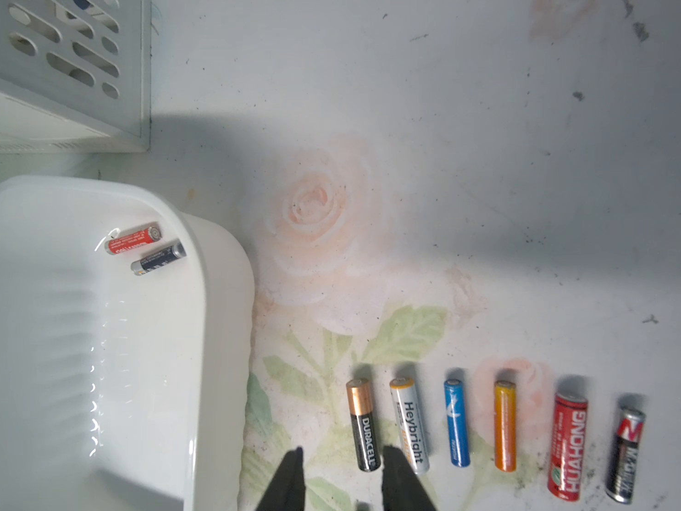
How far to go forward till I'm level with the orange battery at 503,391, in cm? Around 5.8 cm
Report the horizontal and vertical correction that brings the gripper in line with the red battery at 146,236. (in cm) Left by 13.2 cm, up by 1.9 cm
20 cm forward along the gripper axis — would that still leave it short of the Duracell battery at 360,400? Nope
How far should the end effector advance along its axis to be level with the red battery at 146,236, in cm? Around 14.1 cm
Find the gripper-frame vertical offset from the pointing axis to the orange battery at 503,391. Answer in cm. Down by 3.1 cm
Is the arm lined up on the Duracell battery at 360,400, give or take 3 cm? Nope
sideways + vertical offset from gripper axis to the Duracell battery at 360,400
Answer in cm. Right by 1.5 cm, down by 4.8 cm
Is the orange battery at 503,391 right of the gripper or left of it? Right
